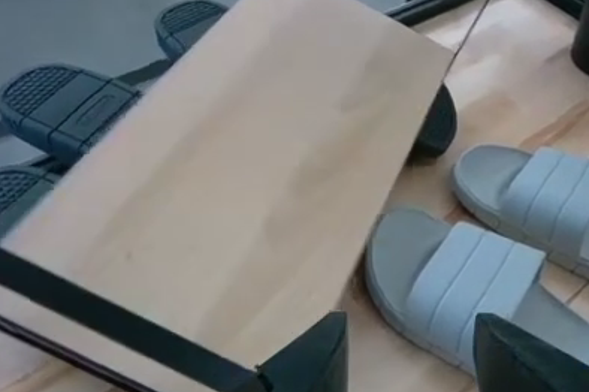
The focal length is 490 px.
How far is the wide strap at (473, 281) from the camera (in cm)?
36.9
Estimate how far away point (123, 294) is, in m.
0.286
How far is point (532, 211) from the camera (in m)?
0.407
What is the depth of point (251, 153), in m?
0.361
